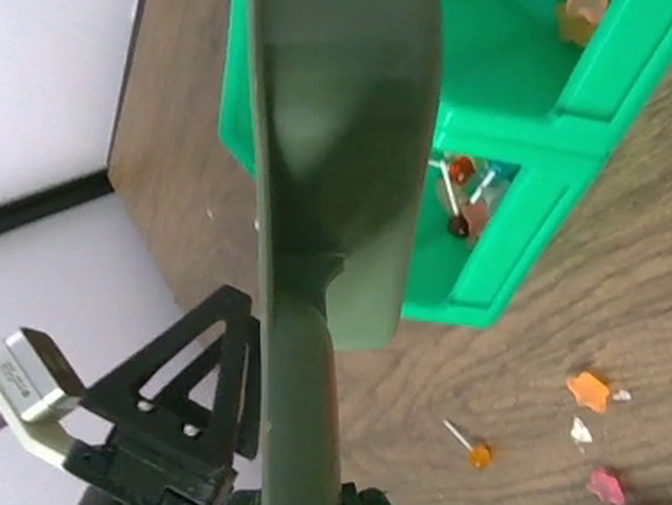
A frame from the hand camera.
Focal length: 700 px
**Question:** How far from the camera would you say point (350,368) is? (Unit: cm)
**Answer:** 55.5

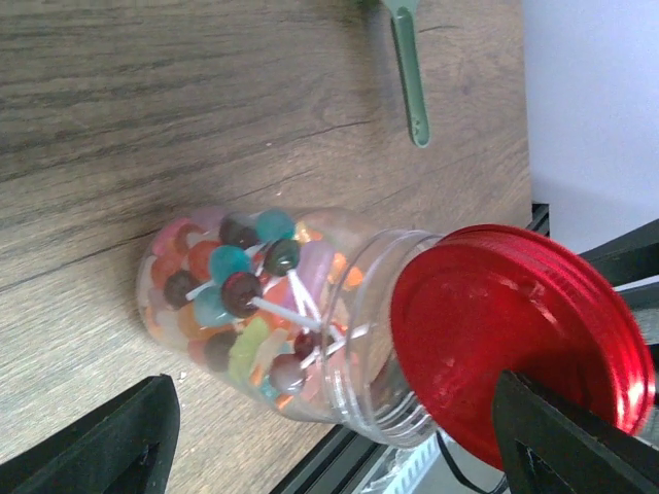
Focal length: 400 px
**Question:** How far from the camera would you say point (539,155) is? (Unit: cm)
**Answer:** 57.3

